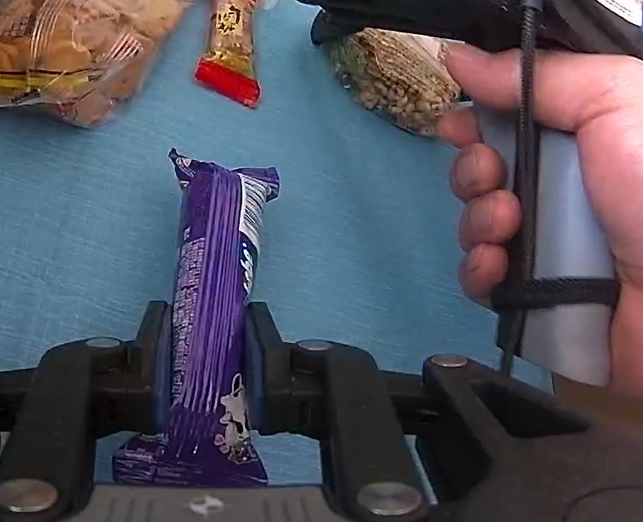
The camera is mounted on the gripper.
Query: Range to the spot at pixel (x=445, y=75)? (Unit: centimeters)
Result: 32.0
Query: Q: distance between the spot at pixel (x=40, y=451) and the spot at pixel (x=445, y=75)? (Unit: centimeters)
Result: 29.9
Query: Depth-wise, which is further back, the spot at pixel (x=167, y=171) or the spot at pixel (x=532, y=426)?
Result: spot at pixel (x=167, y=171)
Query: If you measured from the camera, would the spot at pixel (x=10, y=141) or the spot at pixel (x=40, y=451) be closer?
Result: spot at pixel (x=40, y=451)
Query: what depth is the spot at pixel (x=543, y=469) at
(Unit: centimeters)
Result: 7.2
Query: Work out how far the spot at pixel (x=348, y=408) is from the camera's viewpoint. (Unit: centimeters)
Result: 8.5
